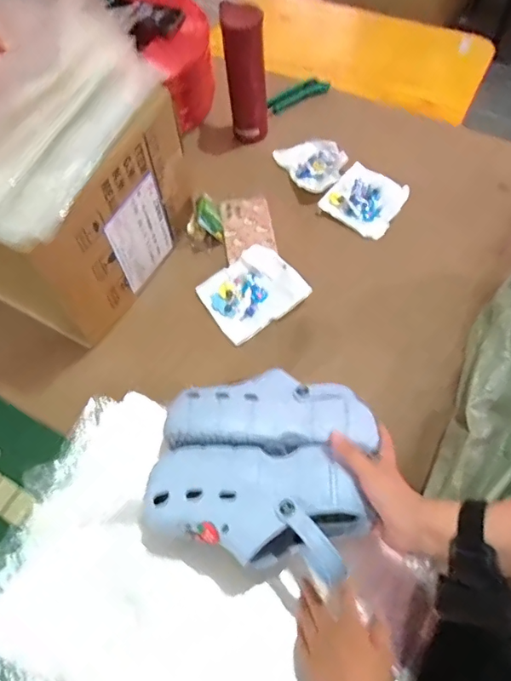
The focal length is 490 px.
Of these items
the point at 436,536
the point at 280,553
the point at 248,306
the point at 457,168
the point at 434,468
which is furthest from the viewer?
the point at 457,168

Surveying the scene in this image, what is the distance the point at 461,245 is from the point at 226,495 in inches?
22.31

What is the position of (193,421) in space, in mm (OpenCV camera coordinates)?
(-71, 94, 568)

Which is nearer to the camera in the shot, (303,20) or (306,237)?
(306,237)

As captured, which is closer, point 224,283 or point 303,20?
point 224,283

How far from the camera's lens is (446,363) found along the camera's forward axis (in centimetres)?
69.2

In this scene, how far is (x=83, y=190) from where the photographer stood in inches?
21.84

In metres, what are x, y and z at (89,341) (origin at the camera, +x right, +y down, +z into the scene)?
(-0.240, 0.002, 0.710)

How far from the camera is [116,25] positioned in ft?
1.945

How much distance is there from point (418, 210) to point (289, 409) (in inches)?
17.59

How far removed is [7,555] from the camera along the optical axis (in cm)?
55.5

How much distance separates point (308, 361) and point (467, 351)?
21.8cm

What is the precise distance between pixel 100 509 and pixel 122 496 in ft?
0.090

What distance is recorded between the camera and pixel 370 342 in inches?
28.04

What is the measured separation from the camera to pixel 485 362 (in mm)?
647

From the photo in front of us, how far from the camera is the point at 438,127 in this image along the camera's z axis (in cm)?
82.3

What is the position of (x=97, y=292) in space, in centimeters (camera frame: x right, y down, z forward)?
(-22.4, -6.8, 69.3)

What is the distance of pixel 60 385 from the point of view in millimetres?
694

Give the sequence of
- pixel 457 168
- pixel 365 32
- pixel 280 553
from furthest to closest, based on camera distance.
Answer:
pixel 365 32 → pixel 457 168 → pixel 280 553

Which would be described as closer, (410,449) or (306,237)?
(410,449)

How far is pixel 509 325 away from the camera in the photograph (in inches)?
25.28

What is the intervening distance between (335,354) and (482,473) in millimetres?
241

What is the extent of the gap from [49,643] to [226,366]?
0.379 metres
